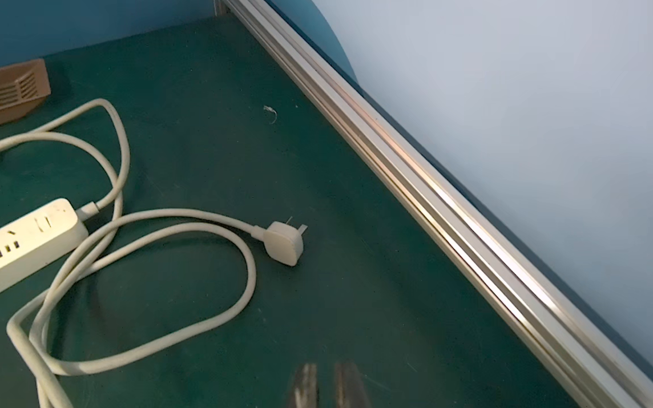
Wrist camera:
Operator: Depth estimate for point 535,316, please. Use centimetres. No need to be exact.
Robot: Depth: 27 cm.
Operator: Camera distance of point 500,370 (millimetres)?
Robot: 331 mm, roughly.
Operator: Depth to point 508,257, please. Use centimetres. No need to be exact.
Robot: About 29 cm from the camera.
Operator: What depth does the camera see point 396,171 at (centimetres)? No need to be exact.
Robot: Maybe 34 cm.
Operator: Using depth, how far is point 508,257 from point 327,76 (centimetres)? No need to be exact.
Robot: That's roughly 25 cm.
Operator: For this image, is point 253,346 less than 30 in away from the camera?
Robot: yes
